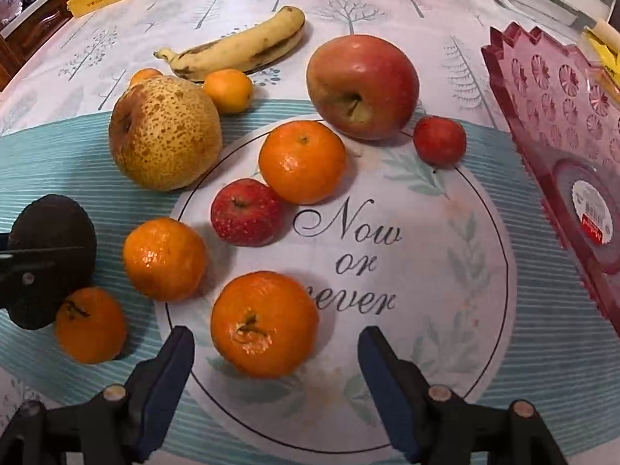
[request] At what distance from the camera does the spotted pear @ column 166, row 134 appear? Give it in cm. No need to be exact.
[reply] That's 14 centimetres.
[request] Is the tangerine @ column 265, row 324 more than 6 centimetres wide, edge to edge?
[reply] no
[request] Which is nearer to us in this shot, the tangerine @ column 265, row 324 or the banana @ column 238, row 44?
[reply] Looks like the tangerine.
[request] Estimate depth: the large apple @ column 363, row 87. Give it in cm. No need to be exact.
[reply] The depth is 14 centimetres.
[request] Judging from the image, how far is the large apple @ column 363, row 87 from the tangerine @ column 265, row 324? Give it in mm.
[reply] About 124 millimetres.
